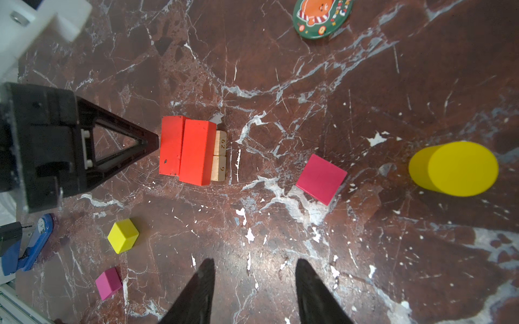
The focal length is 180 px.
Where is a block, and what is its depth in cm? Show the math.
Pixel: (321, 178)
Edges: (311, 195), (330, 162)
Apparent span = √((330 - 311)² + (195 - 162)²) = 38 px
Real span ≈ 3.0 cm
Distance from the camera = focal length × real span / apparent span = 180 × 3.0 / 38 = 14.2 cm
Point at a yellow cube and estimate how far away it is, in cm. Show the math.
Pixel: (123, 234)
Edges: (114, 223), (131, 247)
Apparent span = √((131 - 114)² + (247 - 223)²) = 29 px
Real span ≈ 3.9 cm
Distance from the camera = focal length × real span / apparent span = 180 × 3.9 / 29 = 24.2 cm
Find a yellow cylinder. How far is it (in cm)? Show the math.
Pixel: (456, 168)
Edges: (453, 142), (453, 195)
Apparent span = 195 - 142 = 53 px
Real span ≈ 2.9 cm
Distance from the camera = focal length × real span / apparent span = 180 × 2.9 / 53 = 9.8 cm
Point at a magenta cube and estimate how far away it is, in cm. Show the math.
Pixel: (109, 284)
Edges: (103, 272), (113, 294)
Apparent span = √((113 - 103)² + (294 - 272)²) = 24 px
Real span ≈ 3.3 cm
Distance from the camera = focal length × real span / apparent span = 180 × 3.3 / 24 = 24.8 cm
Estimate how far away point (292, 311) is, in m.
0.174
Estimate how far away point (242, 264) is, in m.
0.195
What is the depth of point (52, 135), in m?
0.105
